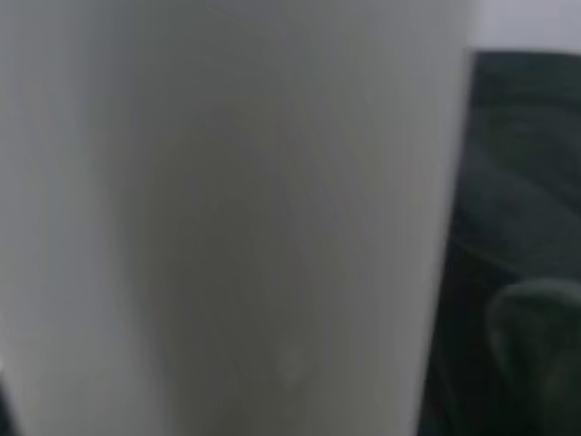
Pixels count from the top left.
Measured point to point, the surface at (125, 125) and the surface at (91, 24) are 2 cm apart.
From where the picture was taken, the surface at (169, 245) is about 8 cm away.
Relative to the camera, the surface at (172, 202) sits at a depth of 8 cm.
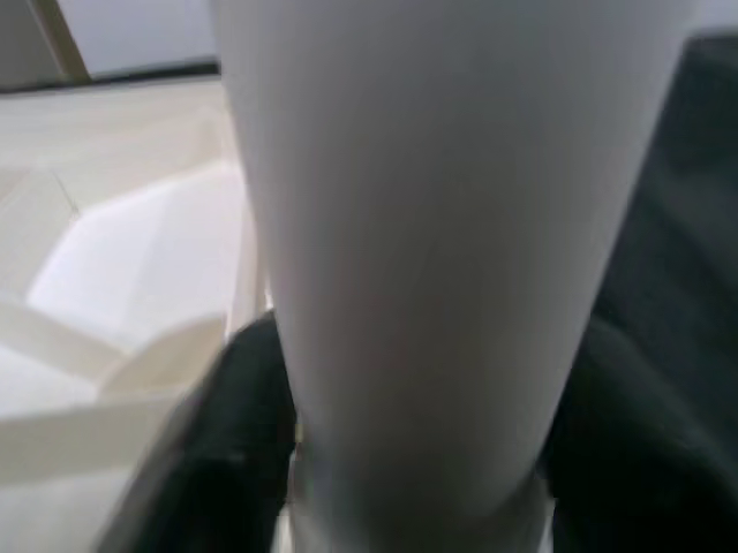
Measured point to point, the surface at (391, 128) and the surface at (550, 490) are 5 cm apart.
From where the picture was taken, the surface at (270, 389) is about 6 cm away.
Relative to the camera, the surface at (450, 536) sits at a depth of 6 cm.
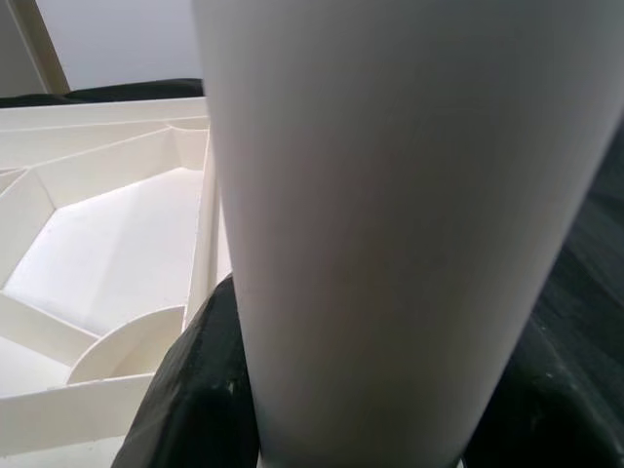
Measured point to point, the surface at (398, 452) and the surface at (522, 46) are 5 cm apart.
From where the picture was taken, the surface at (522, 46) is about 4 cm away.
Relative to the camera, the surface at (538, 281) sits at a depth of 6 cm.
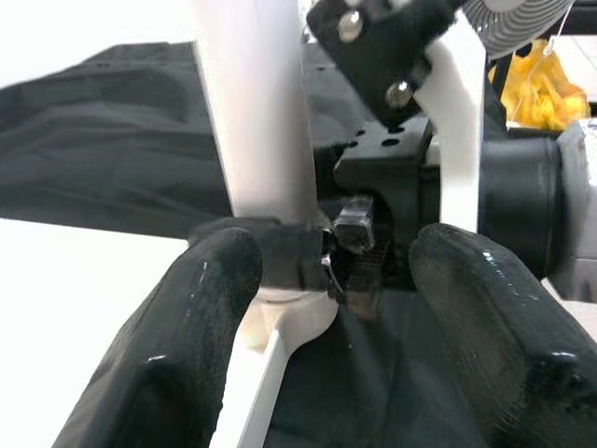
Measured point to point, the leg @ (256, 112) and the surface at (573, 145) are 9 cm apart.
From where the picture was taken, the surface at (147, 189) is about 28 cm away.
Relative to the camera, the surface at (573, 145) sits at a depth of 10 cm.
